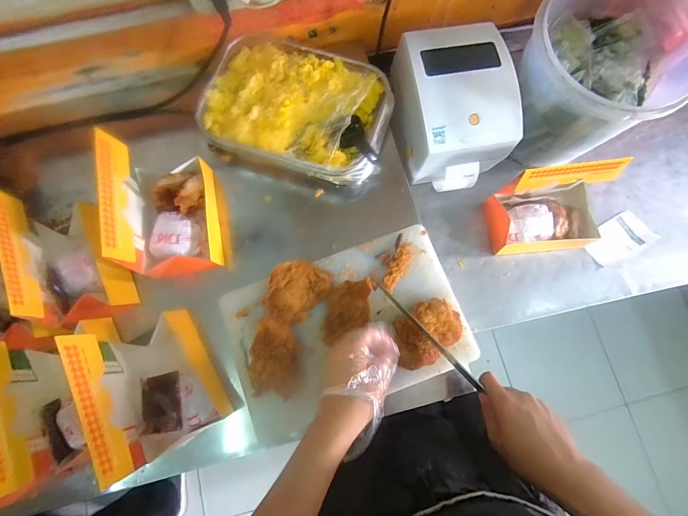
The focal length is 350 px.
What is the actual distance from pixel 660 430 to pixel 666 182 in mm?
1049

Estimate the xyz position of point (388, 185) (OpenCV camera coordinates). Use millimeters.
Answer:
(78, -128, 611)

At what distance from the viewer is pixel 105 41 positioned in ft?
1.814

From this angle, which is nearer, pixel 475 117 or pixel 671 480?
pixel 475 117

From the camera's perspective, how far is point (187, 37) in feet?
1.904

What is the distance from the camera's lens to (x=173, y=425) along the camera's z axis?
1.531 ft

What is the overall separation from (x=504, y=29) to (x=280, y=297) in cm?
73.5

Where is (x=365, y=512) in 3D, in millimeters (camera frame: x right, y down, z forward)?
(22, 260, 356)

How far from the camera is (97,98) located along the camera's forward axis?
0.638 m

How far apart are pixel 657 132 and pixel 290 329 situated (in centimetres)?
83.4

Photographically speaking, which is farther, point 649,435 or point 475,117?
point 649,435

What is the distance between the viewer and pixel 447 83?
562 millimetres

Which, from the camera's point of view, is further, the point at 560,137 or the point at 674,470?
the point at 674,470

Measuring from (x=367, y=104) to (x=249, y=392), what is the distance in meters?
0.510

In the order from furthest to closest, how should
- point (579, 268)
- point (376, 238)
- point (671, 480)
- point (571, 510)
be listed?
point (671, 480)
point (579, 268)
point (376, 238)
point (571, 510)

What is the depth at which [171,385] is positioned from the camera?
19.01 inches

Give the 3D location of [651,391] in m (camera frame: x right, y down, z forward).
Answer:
(1.123, 0.487, 1.273)

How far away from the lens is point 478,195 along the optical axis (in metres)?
0.718

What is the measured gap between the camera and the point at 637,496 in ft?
4.053

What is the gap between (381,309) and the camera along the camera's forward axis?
557mm

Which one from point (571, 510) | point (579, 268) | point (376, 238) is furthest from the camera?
point (579, 268)

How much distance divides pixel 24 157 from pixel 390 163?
0.656 m

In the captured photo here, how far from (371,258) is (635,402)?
134.0 cm
